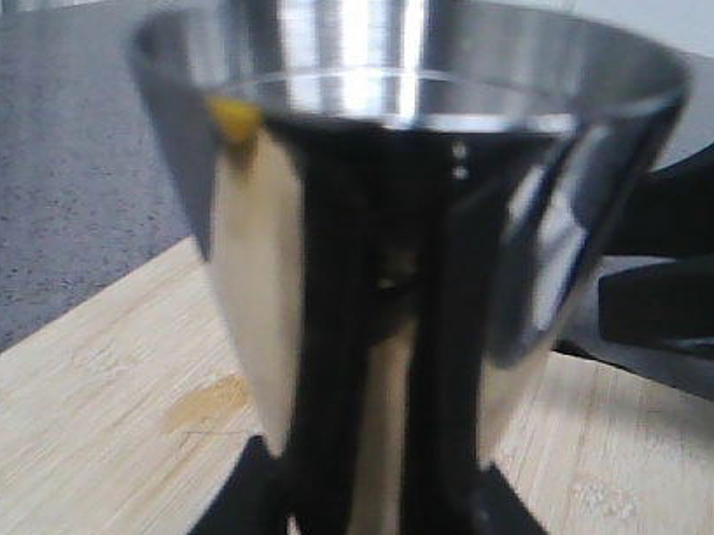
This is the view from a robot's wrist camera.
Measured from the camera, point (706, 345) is 10.7 inches away.
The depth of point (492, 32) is 4.1 inches.
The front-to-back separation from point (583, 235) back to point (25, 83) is 19.4 inches.
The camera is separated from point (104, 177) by 17.9 inches.
